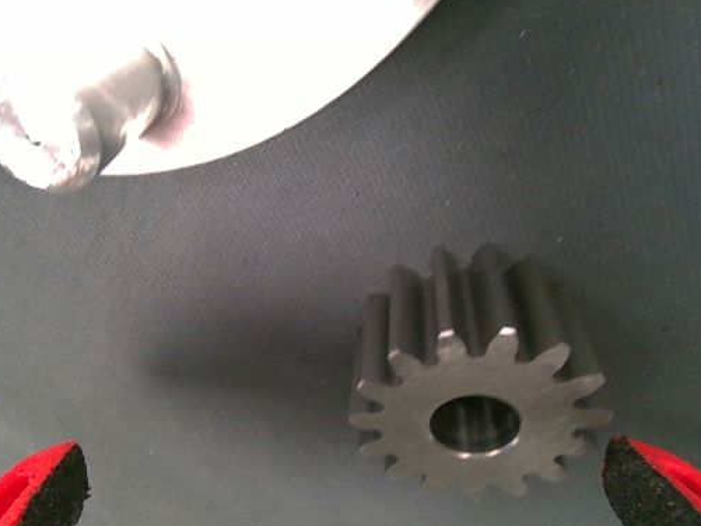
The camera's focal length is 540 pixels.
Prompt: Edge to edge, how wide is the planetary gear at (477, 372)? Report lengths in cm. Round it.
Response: 4

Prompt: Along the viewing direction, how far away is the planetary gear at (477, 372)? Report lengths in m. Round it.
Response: 0.08

